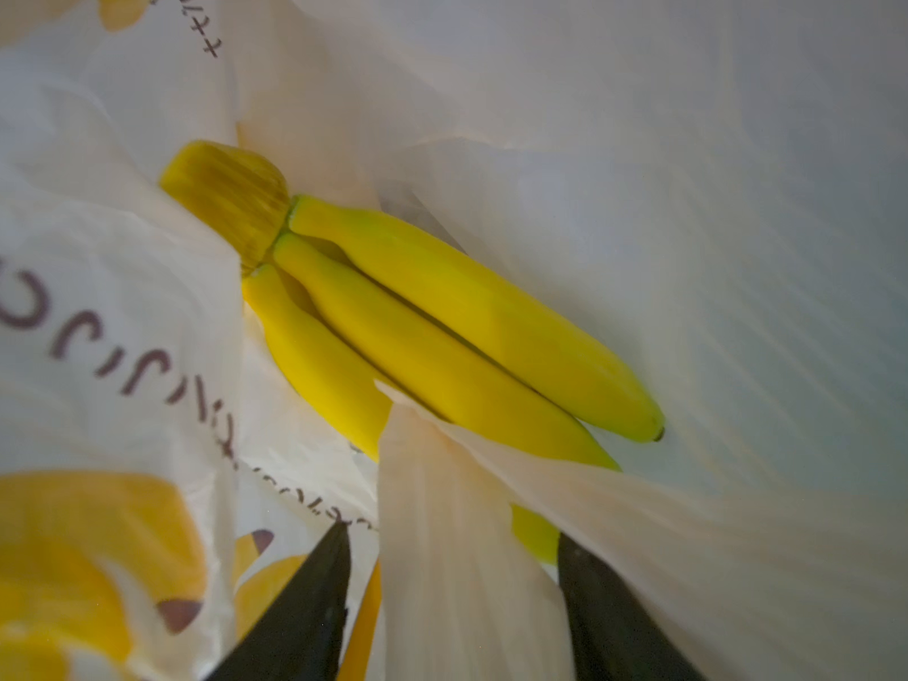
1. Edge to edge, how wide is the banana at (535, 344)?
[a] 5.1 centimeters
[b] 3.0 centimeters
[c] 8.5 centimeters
b
